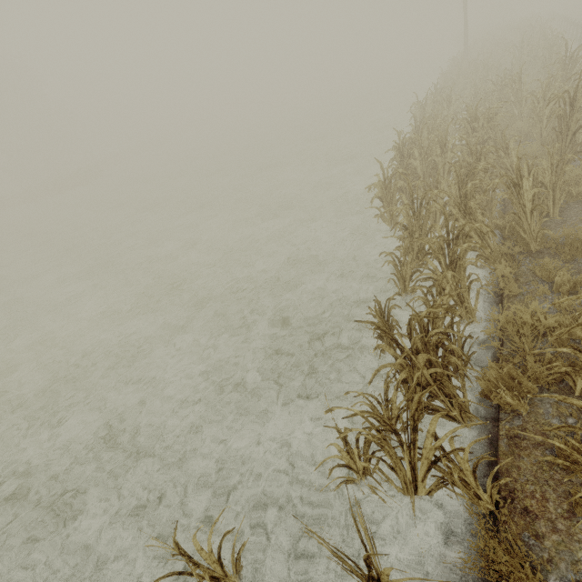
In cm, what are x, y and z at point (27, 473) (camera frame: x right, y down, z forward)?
(-449, 311, 496)

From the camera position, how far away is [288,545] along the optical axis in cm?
314

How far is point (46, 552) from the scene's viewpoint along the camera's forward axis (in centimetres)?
384

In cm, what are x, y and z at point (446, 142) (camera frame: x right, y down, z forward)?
(379, -361, 706)

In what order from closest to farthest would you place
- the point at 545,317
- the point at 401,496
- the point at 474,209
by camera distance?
the point at 401,496, the point at 545,317, the point at 474,209

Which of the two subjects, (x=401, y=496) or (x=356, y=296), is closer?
(x=401, y=496)

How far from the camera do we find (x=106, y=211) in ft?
73.4

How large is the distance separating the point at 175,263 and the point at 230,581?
30.7 feet

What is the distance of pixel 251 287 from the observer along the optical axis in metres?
7.60

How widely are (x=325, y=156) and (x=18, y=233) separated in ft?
88.2

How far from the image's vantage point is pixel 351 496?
3316 mm

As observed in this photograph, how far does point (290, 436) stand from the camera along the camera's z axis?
13.4ft

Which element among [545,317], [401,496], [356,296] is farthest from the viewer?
[356,296]

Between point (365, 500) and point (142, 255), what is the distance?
39.7 feet

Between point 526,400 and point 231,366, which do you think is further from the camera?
point 231,366

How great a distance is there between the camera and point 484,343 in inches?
163

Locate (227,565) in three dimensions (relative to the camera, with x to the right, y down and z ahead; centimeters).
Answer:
(-69, 298, 317)

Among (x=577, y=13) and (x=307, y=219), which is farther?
(x=577, y=13)

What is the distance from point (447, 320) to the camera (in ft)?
15.9
